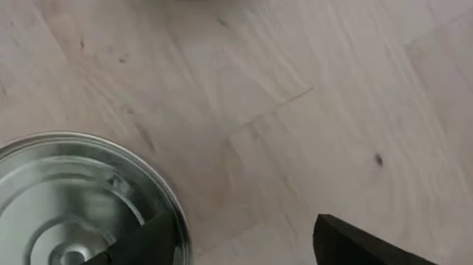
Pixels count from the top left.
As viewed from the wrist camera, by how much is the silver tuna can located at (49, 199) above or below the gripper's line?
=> up 1.5 cm
